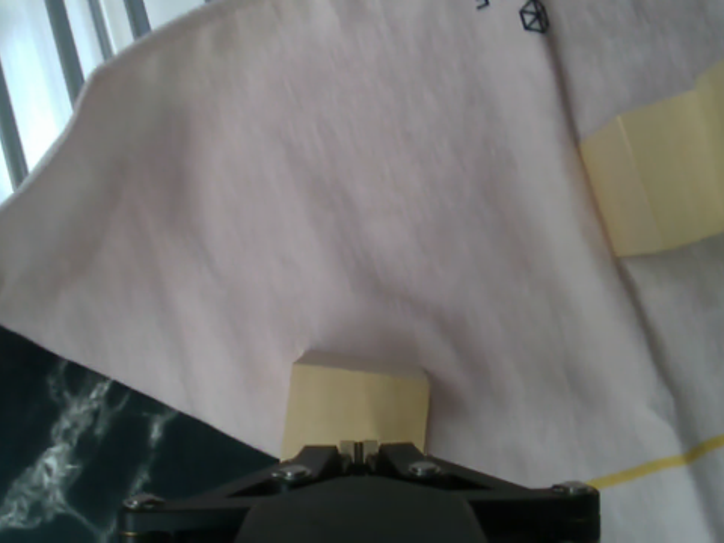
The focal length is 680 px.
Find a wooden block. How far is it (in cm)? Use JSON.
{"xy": [358, 398], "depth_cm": 28.2}
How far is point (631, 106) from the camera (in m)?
0.342
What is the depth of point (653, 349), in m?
0.338
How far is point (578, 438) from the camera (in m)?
0.336
